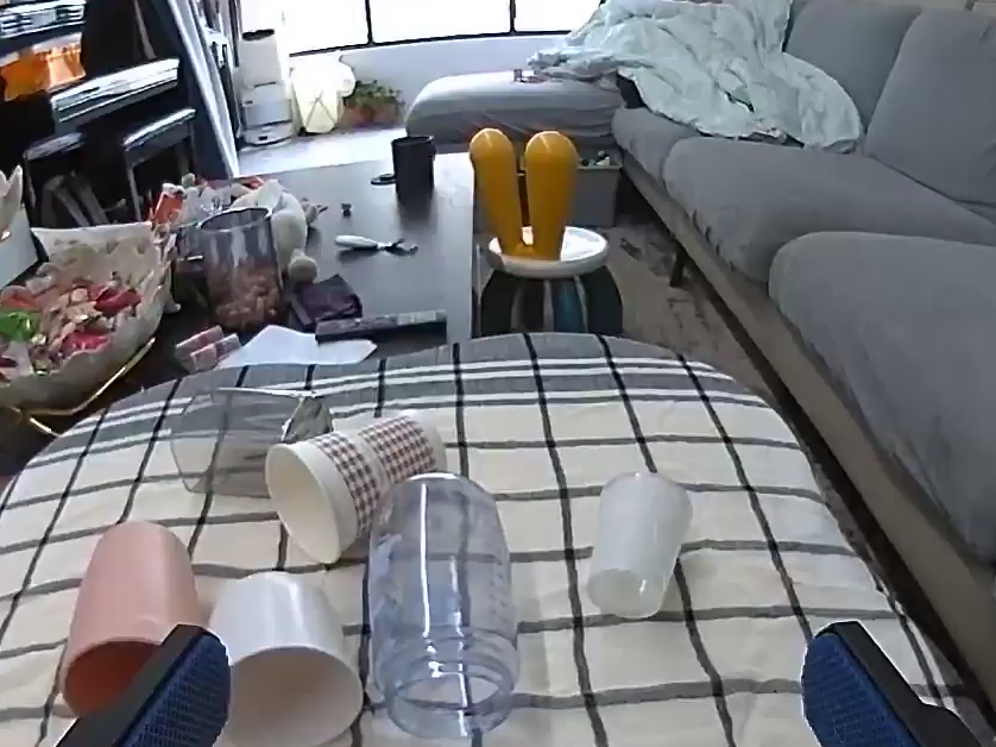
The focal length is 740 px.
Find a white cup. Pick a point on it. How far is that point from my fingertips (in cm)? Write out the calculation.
Where the fingertips would meet: pixel (521, 629), depth ≈ 12.9 cm
White cup: pixel (640, 508), depth ≈ 37.5 cm
Ahead = object depth - fingertip depth = 37.5 - 12.9 = 24.6 cm
Right of the fingertips ≈ 6.3 cm
Down from the fingertips ≈ 0.5 cm
Total distance = √(ahead² + right² + down²) = √(24.6² + 6.3² + 0.5²) = 25.4 cm
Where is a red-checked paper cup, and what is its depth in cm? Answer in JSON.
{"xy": [329, 487], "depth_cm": 38.2}
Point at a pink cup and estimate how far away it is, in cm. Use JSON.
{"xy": [138, 594], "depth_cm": 30.4}
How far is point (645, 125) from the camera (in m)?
1.983
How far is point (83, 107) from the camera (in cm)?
205.5
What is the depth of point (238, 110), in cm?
414.0
